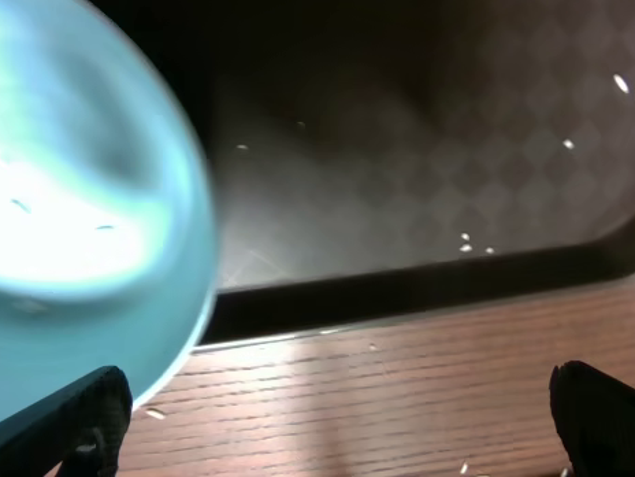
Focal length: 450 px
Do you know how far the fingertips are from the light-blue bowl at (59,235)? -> It measures 10.6 cm.
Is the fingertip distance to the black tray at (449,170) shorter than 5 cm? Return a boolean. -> False
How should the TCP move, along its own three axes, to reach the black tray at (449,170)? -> It's 3.9 cm to the right, 2.2 cm up and 8.2 cm forward.
